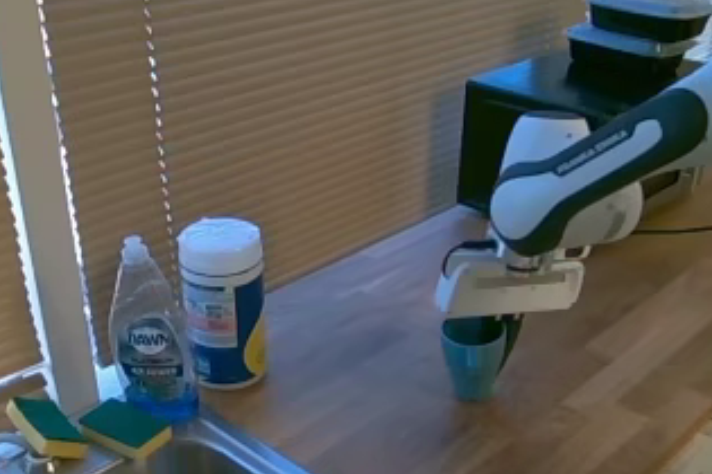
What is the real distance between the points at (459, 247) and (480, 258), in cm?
3.2
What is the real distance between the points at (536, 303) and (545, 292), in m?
0.02
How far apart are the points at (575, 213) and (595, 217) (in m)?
0.06
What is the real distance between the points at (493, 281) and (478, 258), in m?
0.04
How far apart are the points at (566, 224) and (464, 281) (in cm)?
18.5
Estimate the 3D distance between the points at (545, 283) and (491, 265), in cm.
9.3
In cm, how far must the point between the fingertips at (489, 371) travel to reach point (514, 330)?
6.9
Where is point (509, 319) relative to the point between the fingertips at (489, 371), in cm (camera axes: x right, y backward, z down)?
1.6, 4.7, -6.8
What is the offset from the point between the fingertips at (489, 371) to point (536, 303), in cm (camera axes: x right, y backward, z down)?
4.9, 5.3, -8.8
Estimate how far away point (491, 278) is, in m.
1.10
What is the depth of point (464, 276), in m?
1.08
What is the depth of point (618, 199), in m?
0.96
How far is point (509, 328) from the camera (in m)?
1.16
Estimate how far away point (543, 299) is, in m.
1.15
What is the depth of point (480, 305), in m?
1.11
